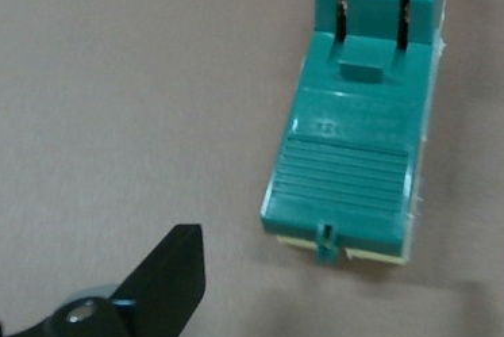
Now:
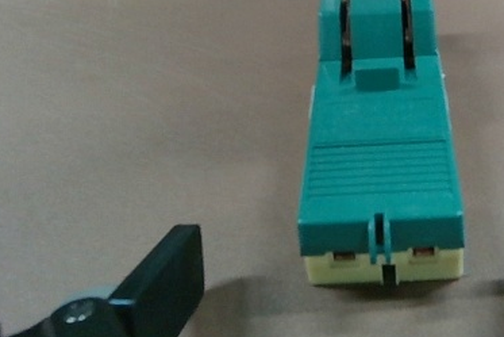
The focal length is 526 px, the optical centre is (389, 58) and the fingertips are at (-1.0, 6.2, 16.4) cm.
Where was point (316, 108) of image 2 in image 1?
[300, 90]
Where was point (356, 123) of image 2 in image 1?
[330, 118]
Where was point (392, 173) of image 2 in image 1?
[350, 183]
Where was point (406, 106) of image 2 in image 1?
[382, 106]
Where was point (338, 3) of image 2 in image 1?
out of view
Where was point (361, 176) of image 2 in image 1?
[322, 180]
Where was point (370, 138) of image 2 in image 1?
[340, 138]
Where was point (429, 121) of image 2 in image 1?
[399, 128]
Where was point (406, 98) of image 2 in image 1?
[385, 96]
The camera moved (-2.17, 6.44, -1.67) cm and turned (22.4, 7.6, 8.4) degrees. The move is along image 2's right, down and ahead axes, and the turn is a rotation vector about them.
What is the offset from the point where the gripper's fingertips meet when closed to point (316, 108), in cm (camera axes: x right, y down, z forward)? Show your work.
Same point in image 1: (300, 90)
Lens distortion: small
With the camera's turn undone = (300, 90) rotated by (-22.4, -7.6, -8.4) degrees = (234, 339)
Parallax in y = 339 − 108 = 231 px
Pixels from centre = 339 − 58 = 281 px
Depth = (focal length × move down − pixels from centre × move ahead) ÷ parallax = (526 × 6.44 − 281 × (-1.67)) ÷ 231 = (3387.44 − (-469.27)) ÷ 231 = 3856.71 ÷ 231 = 16.7 cm
Right of the camera = (x − centre x) × depth ÷ focal length = (316 − 389) × 16.7 ÷ 526 = -2.3 cm
Down from the camera = (y − centre y) × depth ÷ focal length = (108 − 58) × 16.7 ÷ 526 = 1.6 cm
Offset = (right, down, depth) − fingertips = (-2.3, 1.6, 16.7) − (-1.0, 6.2, 16.4) = (-1.3, -4.6, 0.3) cm
Is that point where the fingertips would close? no
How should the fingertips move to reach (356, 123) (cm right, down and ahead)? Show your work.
Same point in image 1: (330, 118)
Lens distortion: small
With the camera's turn undone = (330, 118) rotated by (-22.4, -7.6, -8.4) degrees = (272, 368)
Parallax in y = 368 − 123 = 245 px
Pixels from centre = 368 − 58 = 310 px
Depth = (focal length × move down − pixels from centre × move ahead) ÷ parallax = (526 × 6.44 − 310 × (-1.67)) ÷ 245 = (3387.44 − (-517.7)) ÷ 245 = 3905.14 ÷ 245 = 15.9 cm
Right of the camera = (x − centre x) × depth ÷ focal length = (356 − 389) × 15.9 ÷ 526 = -1.0 cm
Down from the camera = (y − centre y) × depth ÷ focal length = (123 − 58) × 15.9 ÷ 526 = 2.0 cm
Offset = (right, down, depth) − fingertips = (-1.0, 2.0, 15.9) − (-1.0, 6.2, 16.4) = (0.0, -4.2, -0.5) cm
Is that point where the fingertips would close? no
